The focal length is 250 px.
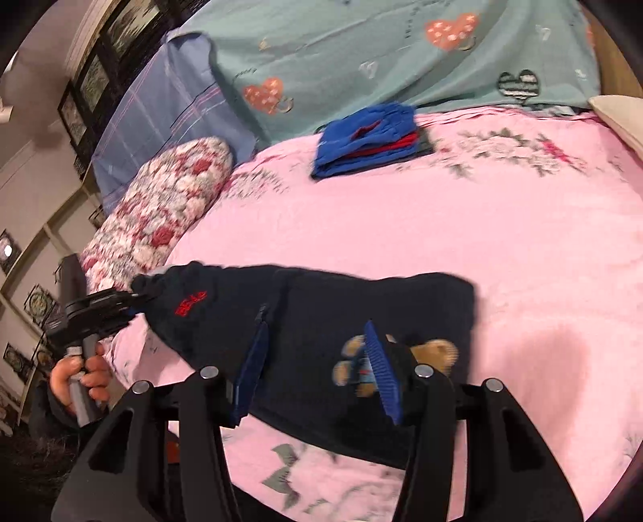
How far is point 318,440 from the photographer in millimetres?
145

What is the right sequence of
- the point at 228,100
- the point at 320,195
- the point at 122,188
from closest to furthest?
the point at 320,195
the point at 228,100
the point at 122,188

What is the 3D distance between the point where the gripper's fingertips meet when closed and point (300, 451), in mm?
109

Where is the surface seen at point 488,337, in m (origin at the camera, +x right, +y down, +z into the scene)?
(0.138, 0.061, 0.159)

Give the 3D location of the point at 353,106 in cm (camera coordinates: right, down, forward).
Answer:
(10.1, -44.1, 59.8)

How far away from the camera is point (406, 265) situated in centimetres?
25.6

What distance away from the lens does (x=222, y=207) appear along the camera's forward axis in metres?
0.643

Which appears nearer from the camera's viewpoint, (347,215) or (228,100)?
(347,215)

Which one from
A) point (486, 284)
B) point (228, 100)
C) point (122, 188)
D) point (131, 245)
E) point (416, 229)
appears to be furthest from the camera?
point (122, 188)

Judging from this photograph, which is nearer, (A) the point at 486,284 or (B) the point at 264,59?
(A) the point at 486,284

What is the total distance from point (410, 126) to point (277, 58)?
46.6 centimetres

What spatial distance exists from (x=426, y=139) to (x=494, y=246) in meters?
0.282

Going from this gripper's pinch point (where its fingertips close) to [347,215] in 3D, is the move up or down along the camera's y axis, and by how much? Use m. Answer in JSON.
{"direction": "up", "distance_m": 0.108}

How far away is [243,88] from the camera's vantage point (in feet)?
2.066

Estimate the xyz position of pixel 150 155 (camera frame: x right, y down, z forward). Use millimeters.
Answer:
(-819, -521, 925)

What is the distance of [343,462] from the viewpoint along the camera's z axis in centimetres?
13.1

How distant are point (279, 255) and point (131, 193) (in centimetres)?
84.6

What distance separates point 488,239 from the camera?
228 millimetres

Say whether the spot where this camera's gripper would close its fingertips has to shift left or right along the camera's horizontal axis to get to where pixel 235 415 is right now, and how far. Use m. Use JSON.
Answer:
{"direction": "left", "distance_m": 0.027}

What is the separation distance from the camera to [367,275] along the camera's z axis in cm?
26.9

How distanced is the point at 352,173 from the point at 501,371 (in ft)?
1.372

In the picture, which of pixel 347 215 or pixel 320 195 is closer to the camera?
pixel 347 215

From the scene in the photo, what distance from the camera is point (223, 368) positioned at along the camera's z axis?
0.079 metres

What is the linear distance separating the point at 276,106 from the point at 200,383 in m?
0.807

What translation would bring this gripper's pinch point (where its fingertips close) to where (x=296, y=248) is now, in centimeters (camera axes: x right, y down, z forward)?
(-3.2, -5.6, 23.4)

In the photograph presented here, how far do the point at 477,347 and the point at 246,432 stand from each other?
0.205 metres

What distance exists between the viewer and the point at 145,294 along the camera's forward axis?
0.883ft
